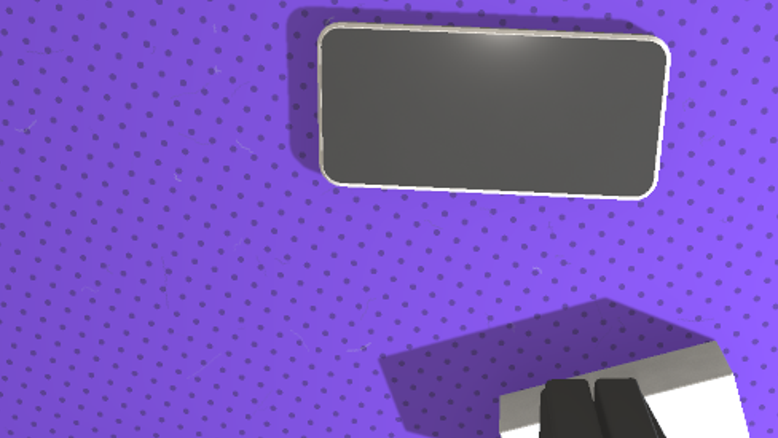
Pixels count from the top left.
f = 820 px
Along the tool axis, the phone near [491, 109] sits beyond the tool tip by 24.2 cm.
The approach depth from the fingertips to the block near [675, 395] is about 21.4 cm.
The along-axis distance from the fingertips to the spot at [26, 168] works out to 26.0 cm.
